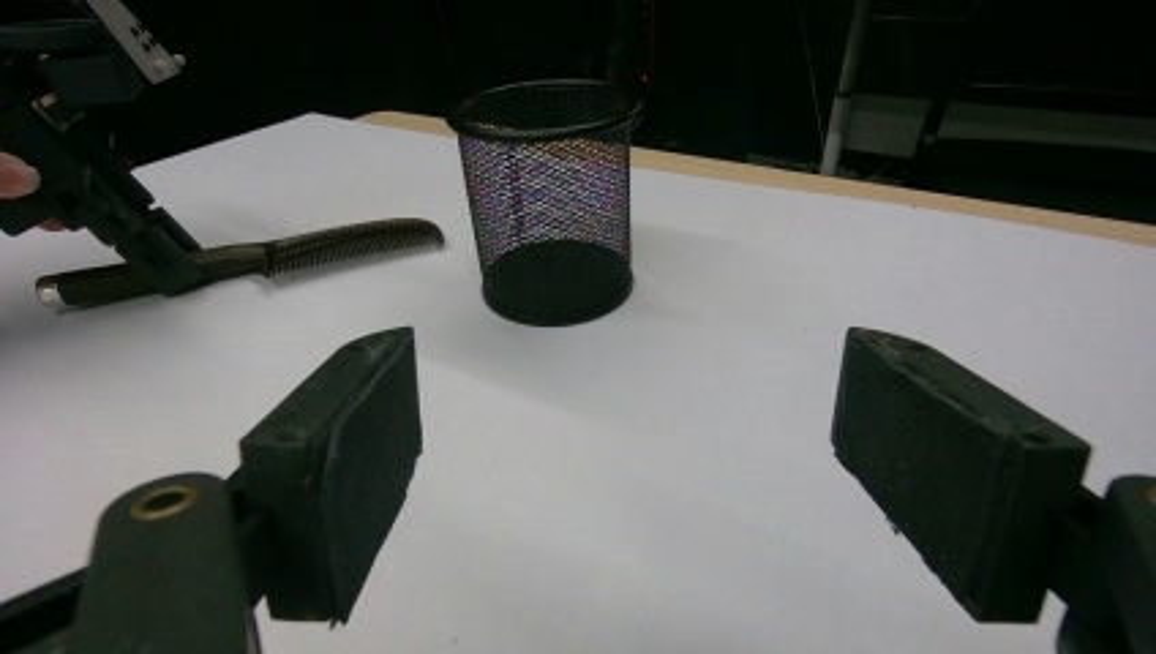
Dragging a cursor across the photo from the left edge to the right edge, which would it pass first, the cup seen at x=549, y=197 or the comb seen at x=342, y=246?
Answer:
the comb
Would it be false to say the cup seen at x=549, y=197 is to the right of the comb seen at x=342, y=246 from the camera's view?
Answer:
no
